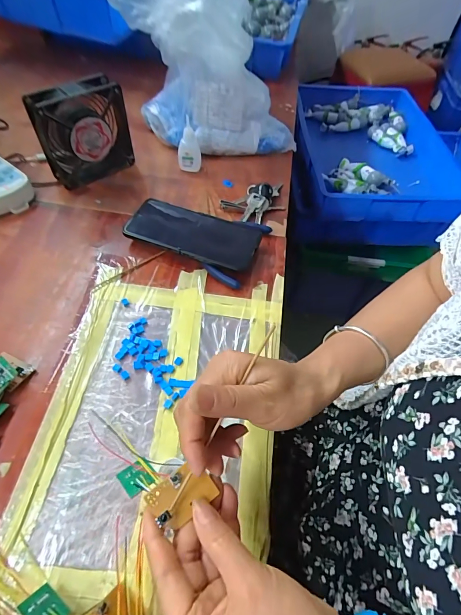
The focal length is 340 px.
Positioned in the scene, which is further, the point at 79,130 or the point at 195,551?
the point at 79,130

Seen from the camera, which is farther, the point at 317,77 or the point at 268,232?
the point at 317,77

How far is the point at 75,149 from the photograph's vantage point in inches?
20.46

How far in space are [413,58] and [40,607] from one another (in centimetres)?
291.4

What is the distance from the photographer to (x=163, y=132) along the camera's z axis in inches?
24.61

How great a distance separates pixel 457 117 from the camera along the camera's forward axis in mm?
1827

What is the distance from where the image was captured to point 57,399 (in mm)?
341

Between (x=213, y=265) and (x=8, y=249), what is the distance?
28.4cm

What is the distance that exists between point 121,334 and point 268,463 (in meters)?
0.208

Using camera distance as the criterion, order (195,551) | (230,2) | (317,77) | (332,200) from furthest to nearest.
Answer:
(317,77) > (332,200) > (230,2) > (195,551)

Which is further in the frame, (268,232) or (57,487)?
(268,232)

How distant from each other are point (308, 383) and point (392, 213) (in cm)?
75.1

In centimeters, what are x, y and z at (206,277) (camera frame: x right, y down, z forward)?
(-3.1, -4.0, 44.4)

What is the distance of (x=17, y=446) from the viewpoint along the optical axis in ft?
1.036

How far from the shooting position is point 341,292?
1243 mm

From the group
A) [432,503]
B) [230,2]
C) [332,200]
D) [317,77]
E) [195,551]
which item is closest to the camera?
[432,503]

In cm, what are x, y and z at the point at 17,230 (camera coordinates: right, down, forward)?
(-30.9, -11.1, 49.4)

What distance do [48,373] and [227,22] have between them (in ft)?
1.864

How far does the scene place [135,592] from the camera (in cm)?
25.5

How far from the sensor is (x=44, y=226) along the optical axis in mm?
503

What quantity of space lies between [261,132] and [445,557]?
60.8cm

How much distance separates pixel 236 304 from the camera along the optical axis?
417 mm

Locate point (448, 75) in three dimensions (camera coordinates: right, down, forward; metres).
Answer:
(1.305, -1.388, 2.040)
